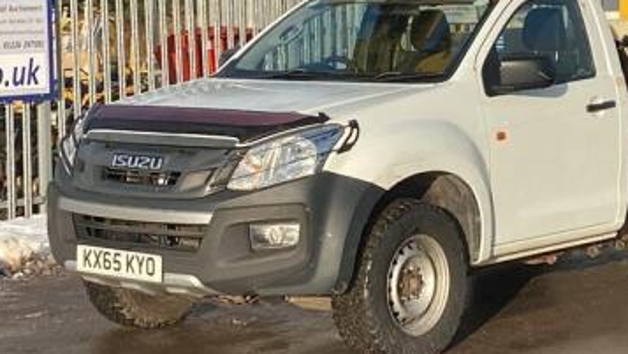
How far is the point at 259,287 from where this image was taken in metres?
8.38

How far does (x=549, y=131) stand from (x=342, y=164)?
5.28ft

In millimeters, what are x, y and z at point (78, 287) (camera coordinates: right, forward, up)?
(-1472, 11469, -692)

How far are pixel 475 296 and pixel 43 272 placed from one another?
123 inches

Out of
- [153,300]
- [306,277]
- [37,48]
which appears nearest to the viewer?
[306,277]

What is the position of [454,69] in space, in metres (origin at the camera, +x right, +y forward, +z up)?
(0.71, 9.20, 0.54)

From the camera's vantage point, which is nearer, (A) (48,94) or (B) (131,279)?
(B) (131,279)

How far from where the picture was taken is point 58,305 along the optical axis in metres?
10.9

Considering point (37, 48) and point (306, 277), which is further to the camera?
point (37, 48)

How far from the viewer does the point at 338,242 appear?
8.32 m

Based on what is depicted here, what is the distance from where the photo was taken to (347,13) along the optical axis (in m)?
10.1

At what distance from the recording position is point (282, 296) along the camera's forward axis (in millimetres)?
8527

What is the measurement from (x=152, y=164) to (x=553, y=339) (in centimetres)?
237

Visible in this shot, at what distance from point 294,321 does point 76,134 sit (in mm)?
1649

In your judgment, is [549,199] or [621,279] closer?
[549,199]

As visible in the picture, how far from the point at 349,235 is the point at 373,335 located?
20.7 inches

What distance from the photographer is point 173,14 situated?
15.3m

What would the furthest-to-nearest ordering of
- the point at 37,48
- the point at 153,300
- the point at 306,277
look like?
the point at 37,48
the point at 153,300
the point at 306,277

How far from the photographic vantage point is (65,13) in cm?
1520

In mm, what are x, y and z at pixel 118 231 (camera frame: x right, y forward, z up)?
(-933, 8763, -260)

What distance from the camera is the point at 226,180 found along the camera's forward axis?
27.5 feet

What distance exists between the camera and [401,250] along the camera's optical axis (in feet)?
28.7

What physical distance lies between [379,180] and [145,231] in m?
1.14
